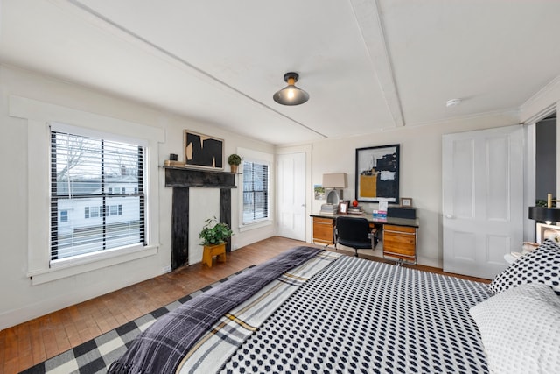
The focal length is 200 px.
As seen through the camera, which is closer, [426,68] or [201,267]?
[426,68]

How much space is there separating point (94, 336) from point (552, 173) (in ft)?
20.6

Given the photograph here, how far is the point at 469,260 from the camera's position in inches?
119

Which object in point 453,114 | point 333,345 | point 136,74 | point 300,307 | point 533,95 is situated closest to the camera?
point 333,345

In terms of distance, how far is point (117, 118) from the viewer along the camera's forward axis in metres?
2.53

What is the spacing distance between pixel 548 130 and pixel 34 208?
6.95 m

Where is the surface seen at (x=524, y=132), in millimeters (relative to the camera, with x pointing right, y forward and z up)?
(3321, 2740, 737)

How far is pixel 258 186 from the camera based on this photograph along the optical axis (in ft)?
16.0

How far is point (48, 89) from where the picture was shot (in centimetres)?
206

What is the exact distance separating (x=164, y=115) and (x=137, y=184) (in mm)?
1073

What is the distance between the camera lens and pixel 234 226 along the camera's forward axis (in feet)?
13.6

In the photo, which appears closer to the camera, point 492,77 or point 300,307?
point 300,307

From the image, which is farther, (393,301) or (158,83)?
(158,83)

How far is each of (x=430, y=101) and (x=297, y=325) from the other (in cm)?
300

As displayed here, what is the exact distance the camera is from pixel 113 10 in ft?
4.21

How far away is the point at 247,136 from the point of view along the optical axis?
4.30 meters

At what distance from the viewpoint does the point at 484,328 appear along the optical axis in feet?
3.07

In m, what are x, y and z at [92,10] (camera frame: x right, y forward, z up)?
(-1.19, 1.28, 1.12)

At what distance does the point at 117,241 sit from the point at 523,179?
5.44m

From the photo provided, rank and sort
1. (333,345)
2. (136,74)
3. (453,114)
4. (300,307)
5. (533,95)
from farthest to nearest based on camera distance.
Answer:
(453,114) → (533,95) → (136,74) → (300,307) → (333,345)

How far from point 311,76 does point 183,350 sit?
7.47ft

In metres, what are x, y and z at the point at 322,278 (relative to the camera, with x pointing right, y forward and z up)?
(0.34, 1.63, -0.74)

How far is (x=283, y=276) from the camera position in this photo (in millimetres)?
1664
